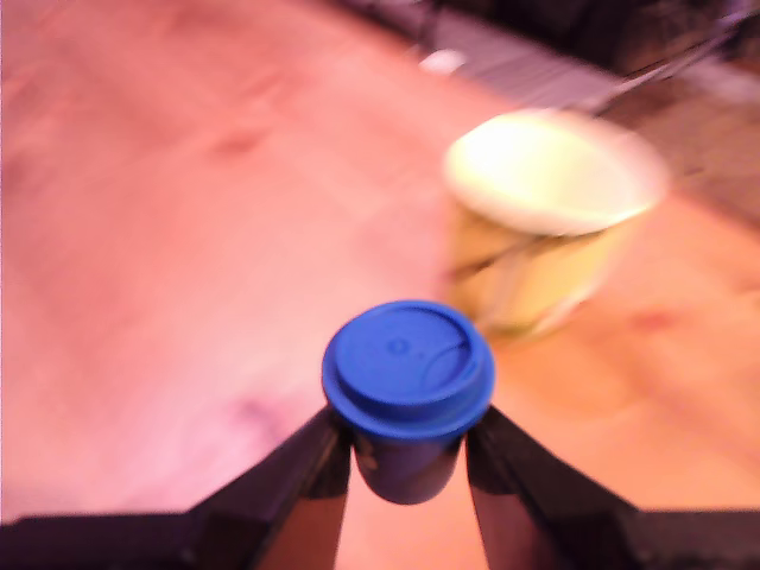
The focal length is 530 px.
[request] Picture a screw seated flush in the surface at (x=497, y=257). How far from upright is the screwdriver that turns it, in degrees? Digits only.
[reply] 89
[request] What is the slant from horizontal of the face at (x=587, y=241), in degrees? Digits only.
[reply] 89
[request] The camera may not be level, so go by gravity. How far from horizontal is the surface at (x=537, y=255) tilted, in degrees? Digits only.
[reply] 89
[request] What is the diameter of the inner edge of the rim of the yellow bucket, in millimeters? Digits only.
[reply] 76
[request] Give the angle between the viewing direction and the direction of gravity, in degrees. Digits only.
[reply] 45
